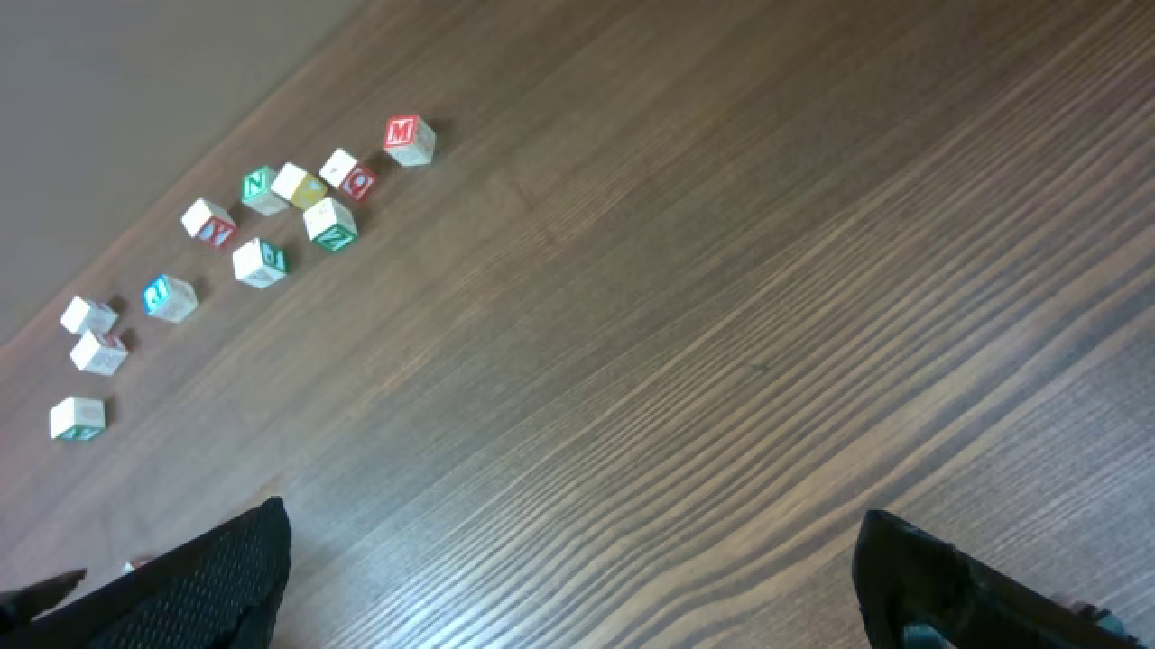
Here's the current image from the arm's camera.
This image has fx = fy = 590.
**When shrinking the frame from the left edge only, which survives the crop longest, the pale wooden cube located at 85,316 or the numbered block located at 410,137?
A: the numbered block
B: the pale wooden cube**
A: the numbered block

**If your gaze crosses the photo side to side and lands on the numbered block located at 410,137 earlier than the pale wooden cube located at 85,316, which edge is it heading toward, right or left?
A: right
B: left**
B: left

